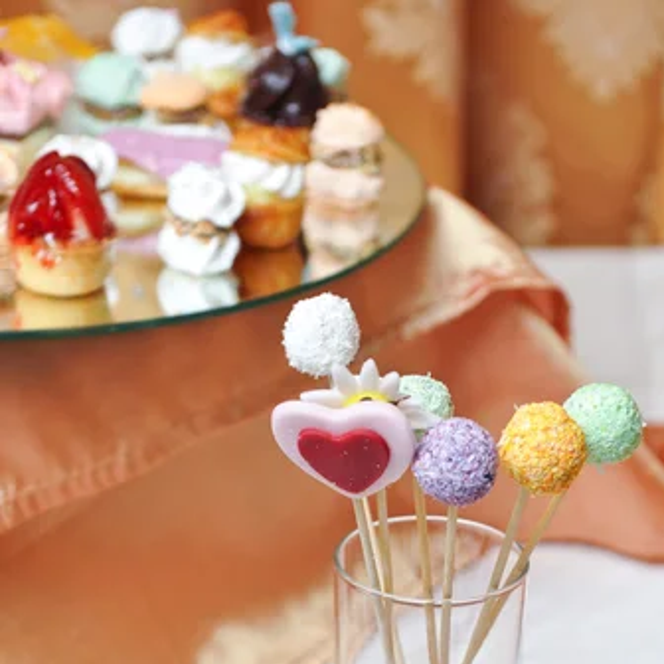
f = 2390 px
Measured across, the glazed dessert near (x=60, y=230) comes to 4 cm.
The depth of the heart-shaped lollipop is 75 cm.
